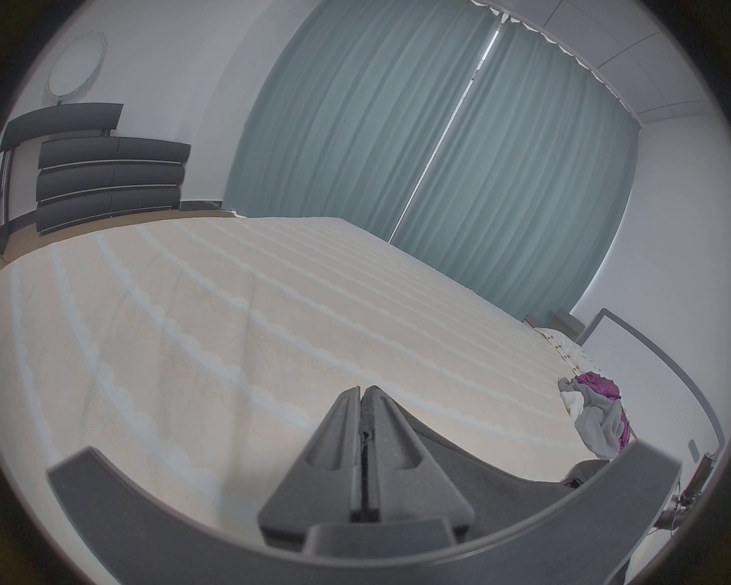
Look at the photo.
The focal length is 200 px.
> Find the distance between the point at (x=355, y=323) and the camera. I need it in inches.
11.2
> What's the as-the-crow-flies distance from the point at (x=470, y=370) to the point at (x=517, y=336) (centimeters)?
59.3
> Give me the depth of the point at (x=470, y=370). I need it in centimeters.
30.8
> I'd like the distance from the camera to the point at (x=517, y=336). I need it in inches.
27.1
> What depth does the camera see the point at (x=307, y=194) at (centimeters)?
143.9
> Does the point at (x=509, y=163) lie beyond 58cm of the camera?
Yes.
